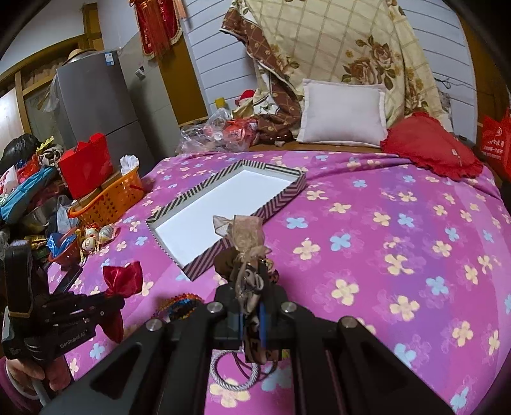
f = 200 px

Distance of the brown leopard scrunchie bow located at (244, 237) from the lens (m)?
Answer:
Roughly 0.145m
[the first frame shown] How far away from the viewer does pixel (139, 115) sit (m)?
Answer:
Roughly 1.536m
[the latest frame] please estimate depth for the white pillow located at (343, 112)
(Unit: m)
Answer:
Roughly 0.674m
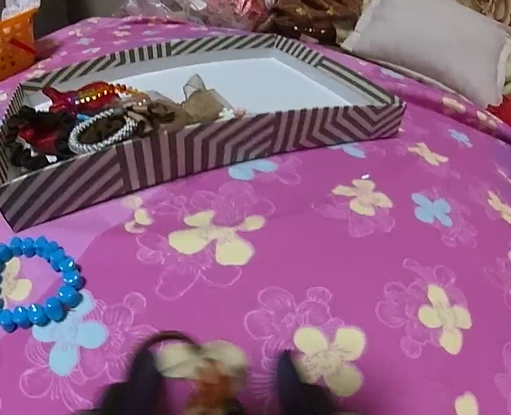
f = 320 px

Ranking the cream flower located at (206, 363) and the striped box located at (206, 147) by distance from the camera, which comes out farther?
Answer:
The striped box
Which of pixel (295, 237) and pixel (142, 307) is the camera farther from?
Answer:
Pixel (295, 237)
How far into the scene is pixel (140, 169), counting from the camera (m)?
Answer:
Roughly 0.181m
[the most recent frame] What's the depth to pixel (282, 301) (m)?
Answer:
Roughly 0.143m
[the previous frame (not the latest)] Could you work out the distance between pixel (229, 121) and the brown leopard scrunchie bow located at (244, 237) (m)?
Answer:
Roughly 0.971m
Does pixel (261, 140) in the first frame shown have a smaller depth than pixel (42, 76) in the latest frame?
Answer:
No
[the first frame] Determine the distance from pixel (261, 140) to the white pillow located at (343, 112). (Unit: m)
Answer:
Roughly 0.420m
